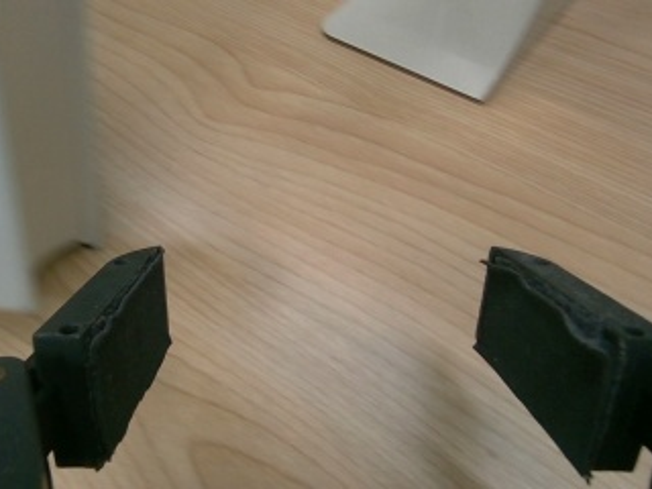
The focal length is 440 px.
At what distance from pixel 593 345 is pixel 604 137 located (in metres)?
0.129

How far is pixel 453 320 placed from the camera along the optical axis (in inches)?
5.47

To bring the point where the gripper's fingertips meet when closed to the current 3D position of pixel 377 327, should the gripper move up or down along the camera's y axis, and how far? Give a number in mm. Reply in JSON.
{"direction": "down", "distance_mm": 19}

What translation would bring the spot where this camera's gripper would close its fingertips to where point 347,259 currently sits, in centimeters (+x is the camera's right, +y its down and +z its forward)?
(0.9, -0.1, 3.7)

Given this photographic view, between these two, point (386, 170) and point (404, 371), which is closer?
point (404, 371)

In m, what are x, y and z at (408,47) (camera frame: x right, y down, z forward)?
(0.035, -0.084, 0.193)

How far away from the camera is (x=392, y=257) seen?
0.490 ft

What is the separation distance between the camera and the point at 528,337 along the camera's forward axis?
0.083 metres

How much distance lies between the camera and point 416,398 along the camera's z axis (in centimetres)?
12.9

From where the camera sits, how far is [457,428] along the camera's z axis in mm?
125

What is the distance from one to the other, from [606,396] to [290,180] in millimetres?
121

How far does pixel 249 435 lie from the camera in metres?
0.124

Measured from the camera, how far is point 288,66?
194 mm

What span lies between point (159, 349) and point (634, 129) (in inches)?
7.01

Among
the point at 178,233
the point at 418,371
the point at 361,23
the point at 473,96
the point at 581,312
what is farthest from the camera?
the point at 361,23

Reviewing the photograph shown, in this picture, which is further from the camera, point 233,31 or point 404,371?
point 233,31

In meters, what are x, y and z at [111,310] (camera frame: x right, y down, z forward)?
(-0.034, 0.011, 0.068)

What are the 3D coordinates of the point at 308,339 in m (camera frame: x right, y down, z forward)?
(-0.006, 0.029, 0.137)

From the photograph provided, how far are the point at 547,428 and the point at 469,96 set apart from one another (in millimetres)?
137

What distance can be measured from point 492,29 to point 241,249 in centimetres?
14.3

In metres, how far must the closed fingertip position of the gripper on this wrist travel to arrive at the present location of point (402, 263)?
0.044

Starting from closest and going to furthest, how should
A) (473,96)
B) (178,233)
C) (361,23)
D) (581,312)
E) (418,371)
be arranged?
(581,312) → (418,371) → (178,233) → (473,96) → (361,23)

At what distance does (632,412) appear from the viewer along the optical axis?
0.221 feet

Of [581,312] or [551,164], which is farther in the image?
[551,164]

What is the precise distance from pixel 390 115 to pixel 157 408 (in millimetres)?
135

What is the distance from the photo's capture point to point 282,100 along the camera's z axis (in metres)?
0.185

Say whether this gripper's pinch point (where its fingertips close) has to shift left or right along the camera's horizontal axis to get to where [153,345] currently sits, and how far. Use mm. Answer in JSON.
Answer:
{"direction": "left", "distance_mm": 32}
